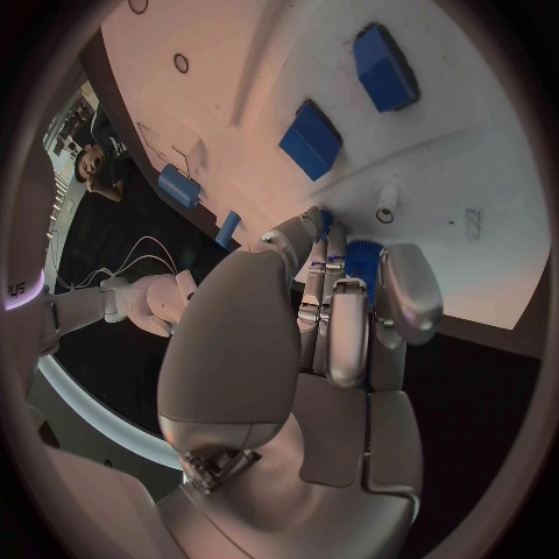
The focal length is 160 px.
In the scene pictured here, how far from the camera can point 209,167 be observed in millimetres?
149

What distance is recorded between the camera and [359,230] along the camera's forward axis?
0.381 ft

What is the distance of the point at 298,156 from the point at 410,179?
0.057 meters

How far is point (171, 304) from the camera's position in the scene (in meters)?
0.272

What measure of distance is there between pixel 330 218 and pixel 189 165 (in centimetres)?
14.1

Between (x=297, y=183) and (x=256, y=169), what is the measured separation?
1.49 inches

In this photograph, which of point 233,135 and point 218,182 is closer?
point 233,135

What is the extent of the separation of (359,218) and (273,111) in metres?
0.081

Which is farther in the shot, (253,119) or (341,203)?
(341,203)

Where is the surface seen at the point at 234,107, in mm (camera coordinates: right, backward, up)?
(-27, -68, 80)

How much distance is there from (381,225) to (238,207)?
161mm

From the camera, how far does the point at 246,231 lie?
9.34 inches

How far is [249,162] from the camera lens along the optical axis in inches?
4.46

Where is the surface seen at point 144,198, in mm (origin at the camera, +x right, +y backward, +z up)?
(-906, -762, 435)

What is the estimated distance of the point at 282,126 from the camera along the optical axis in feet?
0.225

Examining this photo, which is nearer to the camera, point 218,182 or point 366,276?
point 366,276

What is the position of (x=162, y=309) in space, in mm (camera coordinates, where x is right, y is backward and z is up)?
(-244, -268, -47)

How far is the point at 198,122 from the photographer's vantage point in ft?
0.305

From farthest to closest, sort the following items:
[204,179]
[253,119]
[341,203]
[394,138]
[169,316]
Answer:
1. [169,316]
2. [204,179]
3. [341,203]
4. [253,119]
5. [394,138]

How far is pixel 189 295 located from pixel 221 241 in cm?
14.5

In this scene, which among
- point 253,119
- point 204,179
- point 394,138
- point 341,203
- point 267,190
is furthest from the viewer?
point 204,179

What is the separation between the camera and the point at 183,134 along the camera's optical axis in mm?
103

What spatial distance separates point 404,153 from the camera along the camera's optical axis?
0.049 m
